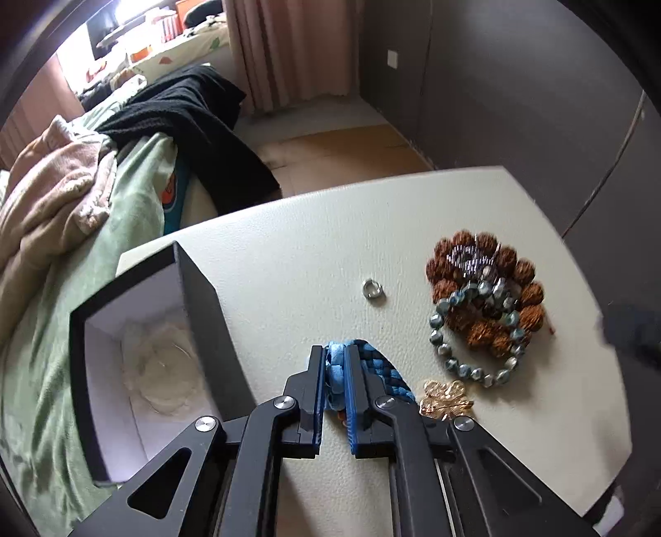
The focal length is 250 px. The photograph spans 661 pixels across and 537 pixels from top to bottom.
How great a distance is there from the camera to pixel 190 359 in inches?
5.59

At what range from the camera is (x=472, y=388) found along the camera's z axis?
130mm

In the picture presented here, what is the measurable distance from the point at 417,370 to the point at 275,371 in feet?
0.278

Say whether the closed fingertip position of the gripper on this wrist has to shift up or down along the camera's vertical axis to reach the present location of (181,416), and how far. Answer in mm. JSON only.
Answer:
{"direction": "down", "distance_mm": 46}

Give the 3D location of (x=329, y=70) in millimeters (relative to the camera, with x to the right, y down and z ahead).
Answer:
(-18, -1178, 1004)

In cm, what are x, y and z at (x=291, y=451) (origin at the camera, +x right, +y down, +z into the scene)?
(-1.2, 5.1, 6.6)

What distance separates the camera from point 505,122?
0.445 meters

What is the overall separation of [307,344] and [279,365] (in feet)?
0.070

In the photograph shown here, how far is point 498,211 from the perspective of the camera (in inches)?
7.54

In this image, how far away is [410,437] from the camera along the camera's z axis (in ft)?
0.202

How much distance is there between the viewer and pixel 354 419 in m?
0.074

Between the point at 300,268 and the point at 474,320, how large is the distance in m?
0.120

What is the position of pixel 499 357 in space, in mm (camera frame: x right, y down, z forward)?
(102, 43, 127)

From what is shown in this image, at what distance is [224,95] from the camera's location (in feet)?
2.270

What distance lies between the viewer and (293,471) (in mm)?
114

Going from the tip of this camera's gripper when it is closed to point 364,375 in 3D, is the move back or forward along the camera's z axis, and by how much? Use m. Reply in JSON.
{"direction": "back", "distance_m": 0.033}

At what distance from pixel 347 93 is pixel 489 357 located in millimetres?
1547

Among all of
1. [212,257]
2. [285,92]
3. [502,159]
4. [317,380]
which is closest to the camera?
[317,380]

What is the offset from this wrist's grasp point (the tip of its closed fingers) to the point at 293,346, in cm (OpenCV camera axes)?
(-2.3, 0.1, 1.9)

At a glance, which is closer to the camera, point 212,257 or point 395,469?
point 395,469

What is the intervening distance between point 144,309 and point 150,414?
0.238ft

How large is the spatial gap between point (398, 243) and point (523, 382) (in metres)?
0.136

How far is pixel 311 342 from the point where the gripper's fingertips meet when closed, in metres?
0.024

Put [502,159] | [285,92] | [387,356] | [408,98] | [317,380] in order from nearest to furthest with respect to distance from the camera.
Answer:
[317,380]
[387,356]
[502,159]
[408,98]
[285,92]

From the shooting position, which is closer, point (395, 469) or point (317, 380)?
point (395, 469)

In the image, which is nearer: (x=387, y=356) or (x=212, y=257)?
(x=387, y=356)

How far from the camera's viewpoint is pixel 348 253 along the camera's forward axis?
0.179 m
